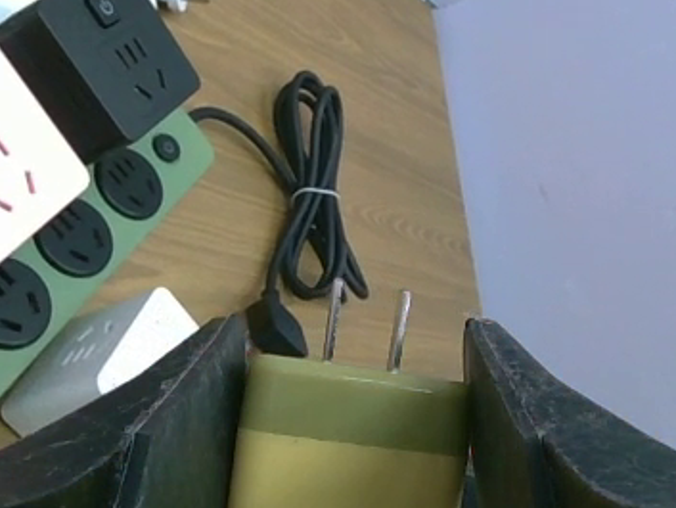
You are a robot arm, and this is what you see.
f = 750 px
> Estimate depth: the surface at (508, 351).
Approximately 121 mm
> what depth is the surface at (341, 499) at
Approximately 127 mm
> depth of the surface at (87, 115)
Approximately 281 mm
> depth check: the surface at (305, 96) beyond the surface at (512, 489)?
Yep
